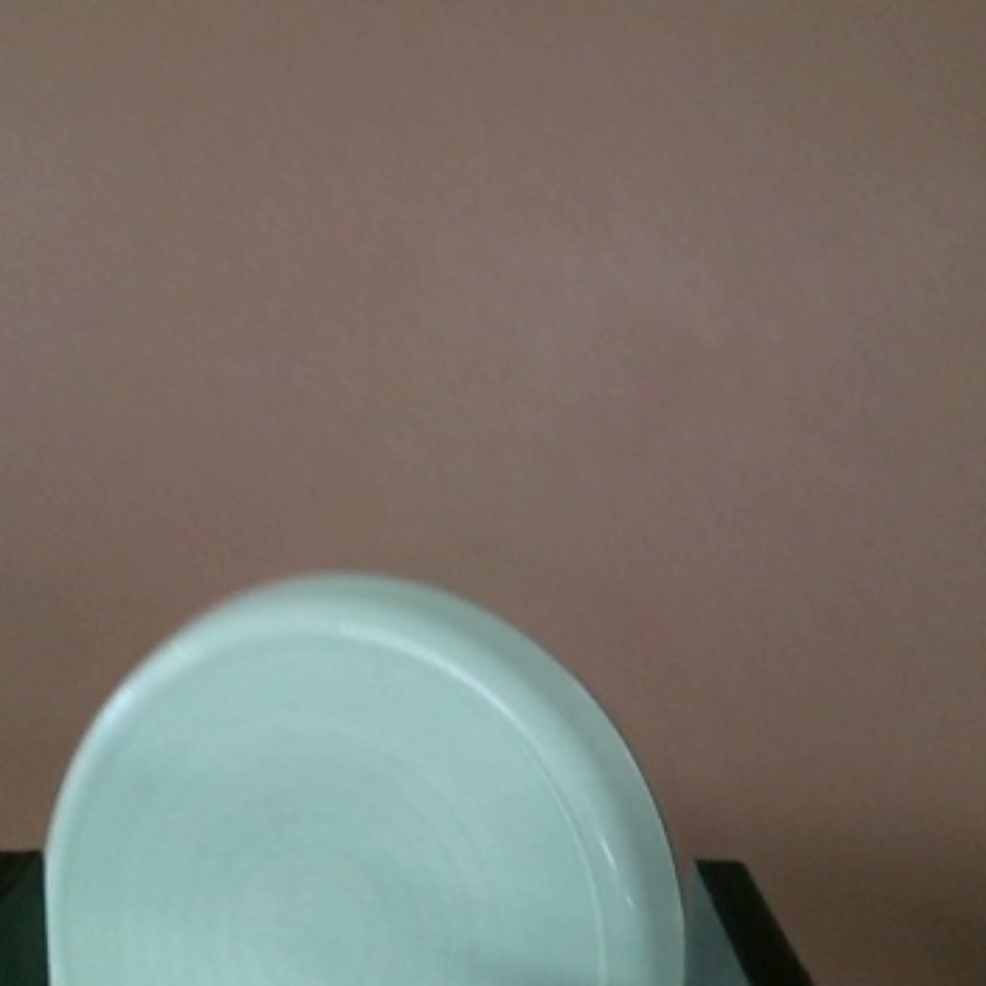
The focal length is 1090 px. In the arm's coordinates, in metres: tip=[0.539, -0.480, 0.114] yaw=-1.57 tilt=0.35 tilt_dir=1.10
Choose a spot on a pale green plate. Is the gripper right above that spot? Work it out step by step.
Pale green plate: pixel (362, 883)
Spot straight below the gripper: (369, 879)
Offset right in the image ≈ 0.004 m
Offset up in the image ≈ 0.004 m
Image right, in the arm's axes = (cos(yaw), sin(yaw)) = (cos(-1.57), sin(-1.57)) = (0.001, -1.000)
Image up, in the arm's axes = (-sin(yaw), cos(yaw)) = (1.000, 0.001)
Move = offset right · image right + offset up · image up = 0.004 · (0.001, -1.000) + 0.004 · (1.000, 0.001) = (0.004, -0.004) m
Goal = tip + move = (0.539, -0.480) + (0.004, -0.004) = (0.543, -0.484) m
Distance to move = √(0.004² + (-0.004)²) = 0.006 m
Lined up (within 0.02 m)? 0.006 < 0.02, so yes
